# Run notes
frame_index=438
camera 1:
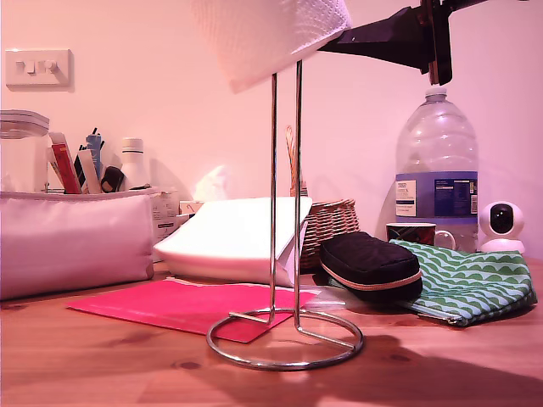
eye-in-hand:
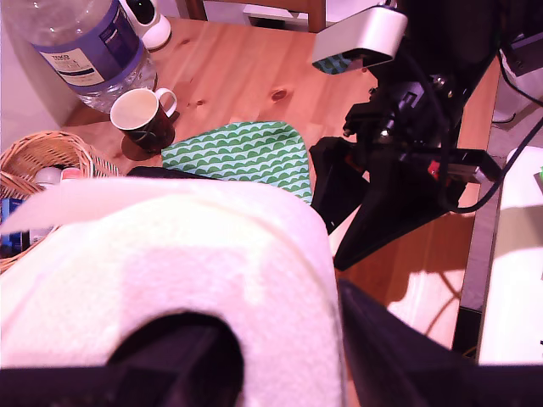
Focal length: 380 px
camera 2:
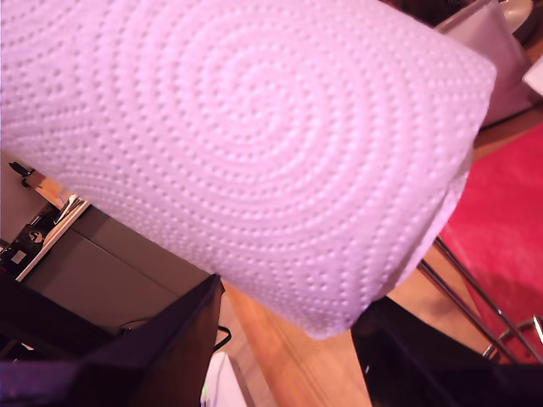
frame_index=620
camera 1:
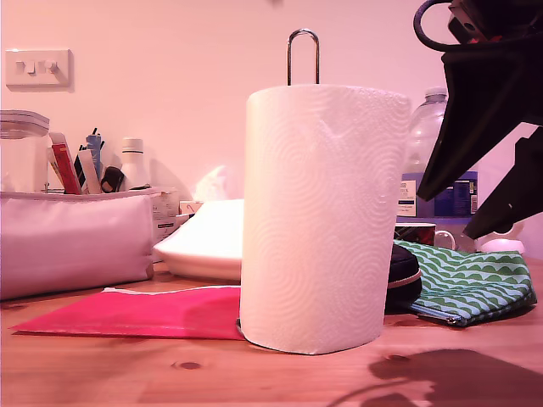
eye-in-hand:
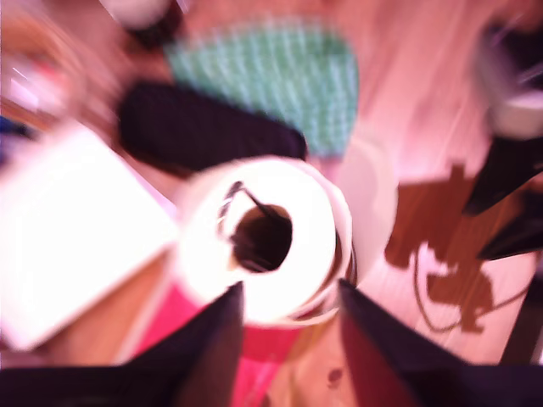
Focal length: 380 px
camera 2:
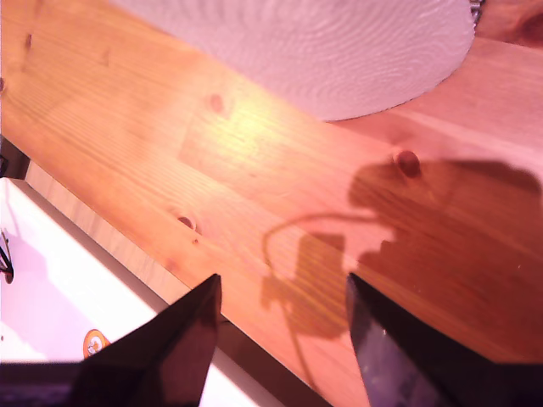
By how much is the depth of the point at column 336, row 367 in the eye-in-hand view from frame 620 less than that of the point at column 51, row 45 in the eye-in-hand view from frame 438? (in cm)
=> 16.9cm.
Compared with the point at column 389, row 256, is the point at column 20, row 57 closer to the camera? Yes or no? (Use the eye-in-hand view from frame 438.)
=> No.
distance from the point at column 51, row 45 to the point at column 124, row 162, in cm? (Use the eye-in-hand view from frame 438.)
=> About 20.4cm.
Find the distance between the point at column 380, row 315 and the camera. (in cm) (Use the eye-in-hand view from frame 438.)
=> About 10.2cm.
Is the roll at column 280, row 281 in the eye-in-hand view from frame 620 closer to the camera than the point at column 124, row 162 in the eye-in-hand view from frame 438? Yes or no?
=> Yes.
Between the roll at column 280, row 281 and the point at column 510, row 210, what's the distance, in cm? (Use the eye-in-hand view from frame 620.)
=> About 31.6cm.
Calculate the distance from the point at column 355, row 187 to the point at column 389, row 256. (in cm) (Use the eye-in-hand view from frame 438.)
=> About 25.0cm.
